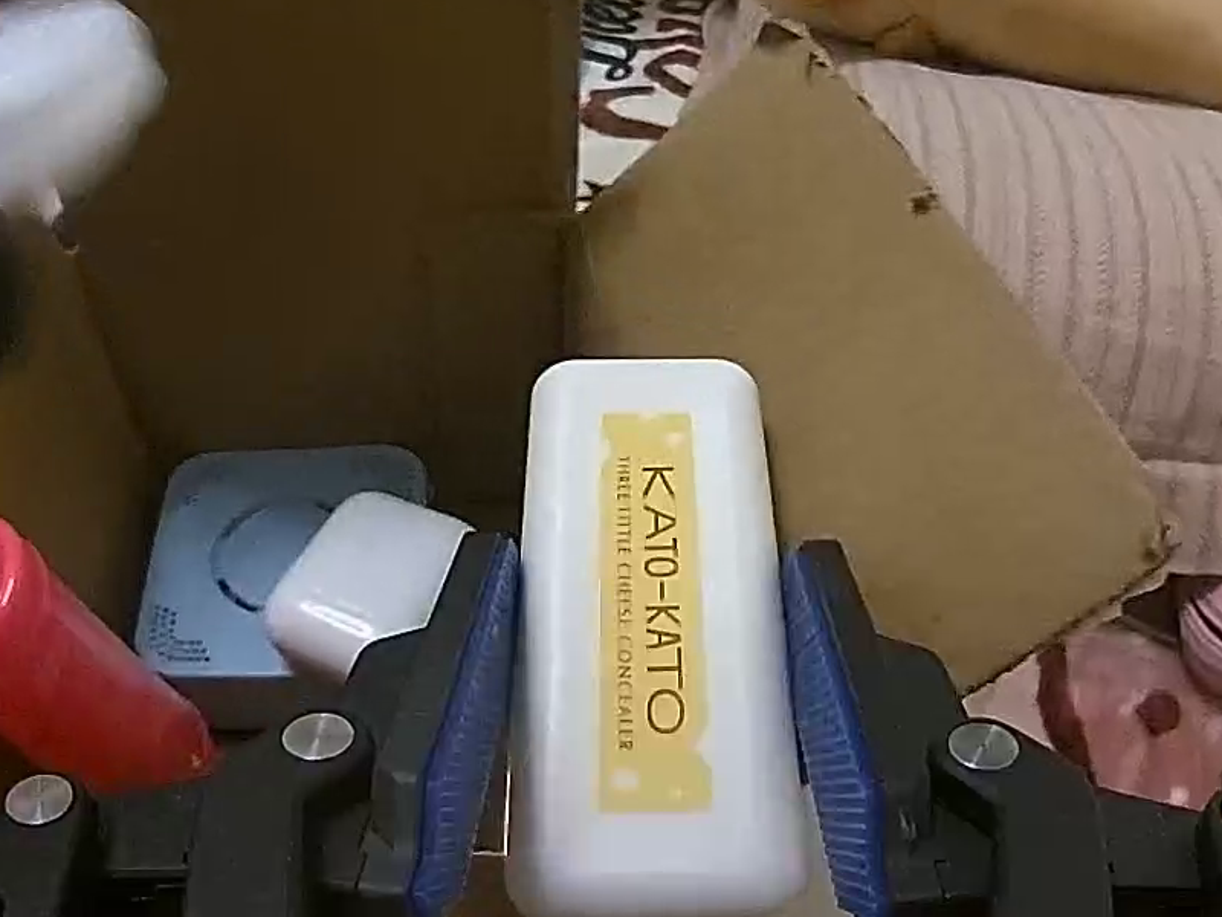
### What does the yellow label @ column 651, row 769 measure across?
About 1.2 cm.

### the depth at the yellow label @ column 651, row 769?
About 10.0 cm.

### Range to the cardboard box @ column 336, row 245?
About 22.6 cm.

